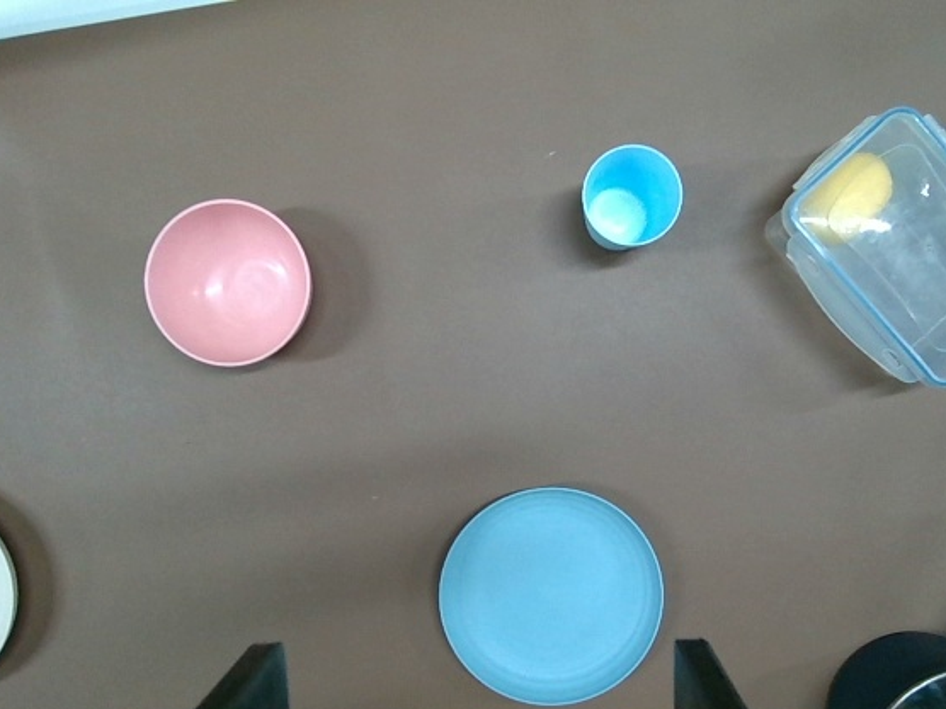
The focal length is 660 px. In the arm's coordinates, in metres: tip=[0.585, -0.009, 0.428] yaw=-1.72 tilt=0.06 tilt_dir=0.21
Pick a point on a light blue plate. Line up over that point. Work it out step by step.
Light blue plate: at (550, 585)
Where the gripper would land: (520, 447)
Gap right in the image ~ 0.025 m
Gap up in the image ~ -0.127 m
Image right, in the arm's axes = (cos(yaw), sin(yaw)) = (cos(-1.72), sin(-1.72)) = (-0.149, -0.989)
Image up, in the arm's axes = (-sin(yaw), cos(yaw)) = (0.989, -0.149)
Move = gap right * image right + gap up * image up = 0.025 * (-0.149, -0.989) + (-0.127) * (0.989, -0.149) = (-0.129, -0.006) m
Target = tip + move = (0.585, -0.009) + (-0.129, -0.006) = (0.456, -0.015) m
Distance to move = sqrt((-0.129)**2 + (-0.006)**2) = 0.129 m
Lined up before moving (within 0.02 m)? 0.129 >= 0.02, so no
